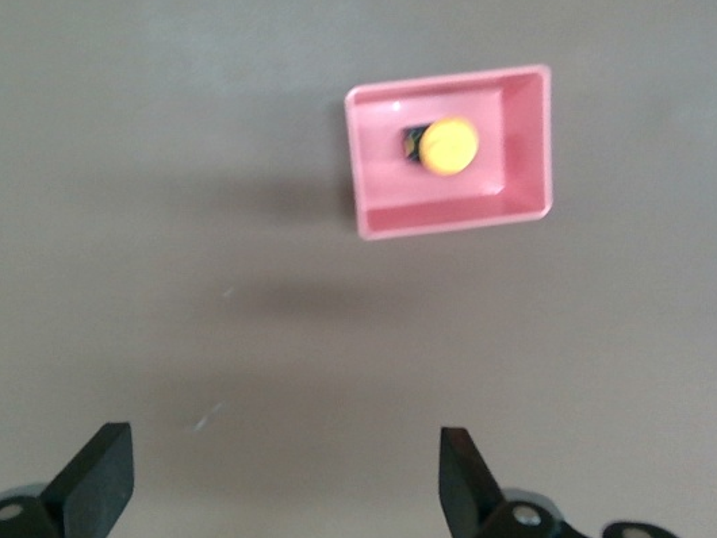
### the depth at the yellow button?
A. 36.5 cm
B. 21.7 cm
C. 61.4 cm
A. 36.5 cm

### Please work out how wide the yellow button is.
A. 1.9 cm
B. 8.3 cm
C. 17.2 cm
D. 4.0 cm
D. 4.0 cm

